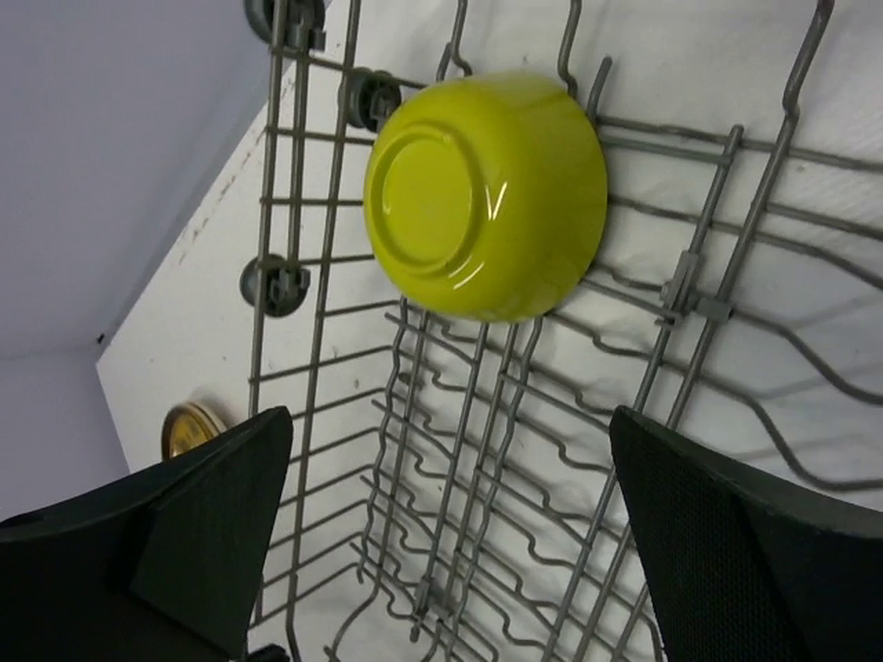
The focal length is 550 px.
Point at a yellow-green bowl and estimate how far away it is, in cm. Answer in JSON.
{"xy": [486, 179], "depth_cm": 18.8}
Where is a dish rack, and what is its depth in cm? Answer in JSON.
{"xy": [476, 541], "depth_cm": 30.3}
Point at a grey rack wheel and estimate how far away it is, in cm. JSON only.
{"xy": [286, 290], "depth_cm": 25.0}
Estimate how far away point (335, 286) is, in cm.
35.5
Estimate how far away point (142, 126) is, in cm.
39.9
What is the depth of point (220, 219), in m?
0.441
